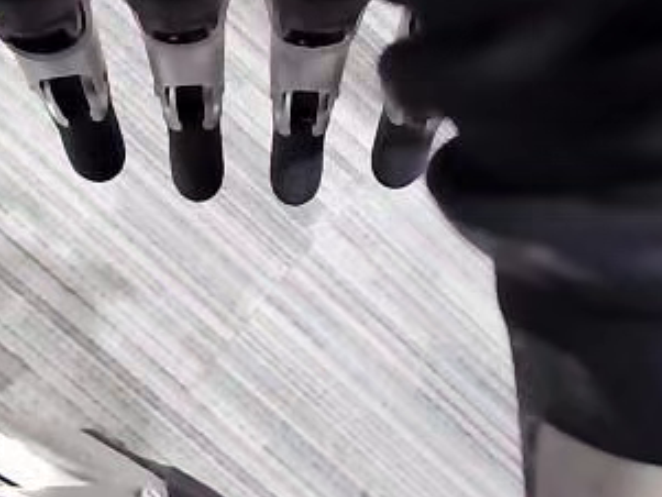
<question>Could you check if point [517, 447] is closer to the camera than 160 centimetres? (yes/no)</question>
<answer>yes</answer>
